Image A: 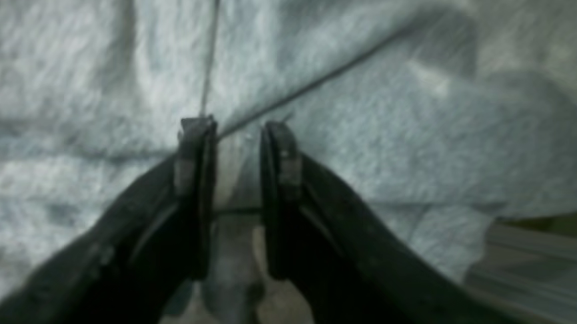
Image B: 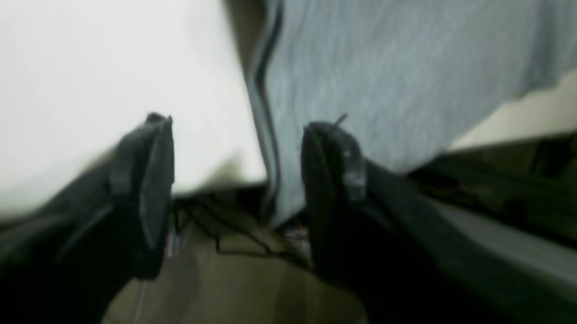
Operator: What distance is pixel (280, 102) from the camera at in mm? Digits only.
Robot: 159
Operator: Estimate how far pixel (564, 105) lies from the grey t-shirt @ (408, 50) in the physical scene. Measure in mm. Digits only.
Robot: 272
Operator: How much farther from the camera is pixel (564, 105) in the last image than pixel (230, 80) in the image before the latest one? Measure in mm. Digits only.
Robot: 279
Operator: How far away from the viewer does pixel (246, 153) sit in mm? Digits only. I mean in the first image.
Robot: 113
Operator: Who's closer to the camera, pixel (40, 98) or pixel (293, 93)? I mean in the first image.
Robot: pixel (40, 98)
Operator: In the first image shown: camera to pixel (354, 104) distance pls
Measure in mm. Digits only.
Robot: 130
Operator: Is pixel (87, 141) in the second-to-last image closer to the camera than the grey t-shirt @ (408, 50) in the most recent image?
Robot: yes
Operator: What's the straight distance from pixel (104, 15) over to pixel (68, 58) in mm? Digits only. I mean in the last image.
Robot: 18
